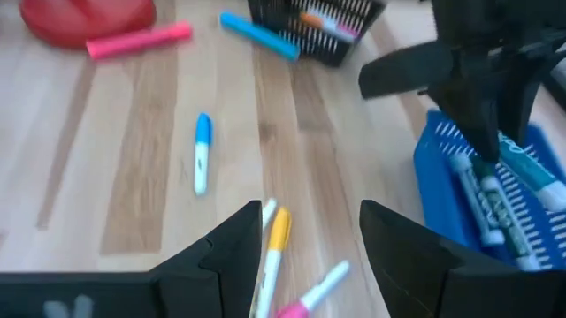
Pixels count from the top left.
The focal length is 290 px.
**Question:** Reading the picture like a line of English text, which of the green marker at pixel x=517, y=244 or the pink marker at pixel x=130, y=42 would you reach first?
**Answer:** the pink marker

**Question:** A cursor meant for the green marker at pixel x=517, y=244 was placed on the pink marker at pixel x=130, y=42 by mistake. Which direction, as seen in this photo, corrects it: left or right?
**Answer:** right

